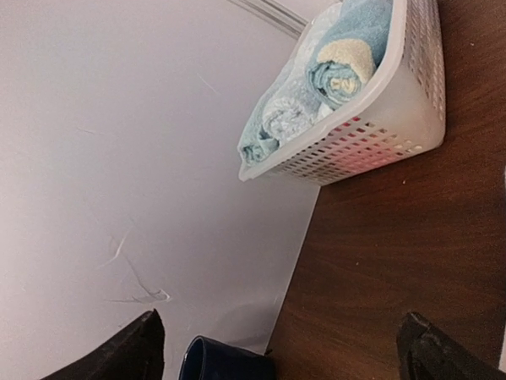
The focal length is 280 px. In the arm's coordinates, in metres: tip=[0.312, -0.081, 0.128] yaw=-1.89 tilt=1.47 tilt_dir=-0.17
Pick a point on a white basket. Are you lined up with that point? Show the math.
White basket: pixel (393, 122)
Spot straight below the gripper: (442, 364)
Offset right in the image: about 0.067 m (as if seen from straight overhead; perspective puts the point's pixel left of the landing spot)
Offset up in the image: about 0.133 m
Image right, in the arm's axes = (cos(yaw), sin(yaw)) = (cos(-1.89), sin(-1.89)) = (-0.314, -0.949)
Image up, in the arm's axes = (-sin(yaw), cos(yaw)) = (0.949, -0.314)
Move = offset right * image right + offset up * image up = 0.067 * (-0.314, -0.949) + 0.133 * (0.949, -0.314) = (0.105, -0.105) m
New position = tip + move = (0.312, -0.081) + (0.105, -0.105) = (0.417, -0.186) m
Length of the move = sqrt(0.105^2 + (-0.105)^2) = 0.148 m
Lined up (within 0.02 m)? 0.148 >= 0.02, so no
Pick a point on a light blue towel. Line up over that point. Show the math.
Light blue towel: pixel (285, 111)
Spot straight below the gripper: (442, 364)
Offset right in the image: about 0.014 m (as if seen from straight overhead; perspective puts the point's pixel left of the landing spot)
Offset up in the image: about 0.185 m
Image right, in the arm's axes = (cos(yaw), sin(yaw)) = (cos(-1.89), sin(-1.89)) = (-0.314, -0.949)
Image up, in the arm's axes = (-sin(yaw), cos(yaw)) = (0.949, -0.314)
Move = offset right * image right + offset up * image up = 0.014 * (-0.314, -0.949) + 0.185 * (0.949, -0.314) = (0.171, -0.071) m
New position = tip + move = (0.312, -0.081) + (0.171, -0.071) = (0.483, -0.152) m
Length of the move = sqrt(0.171^2 + (-0.071)^2) = 0.185 m
Already lined up (within 0.02 m)? 0.185 >= 0.02, so no
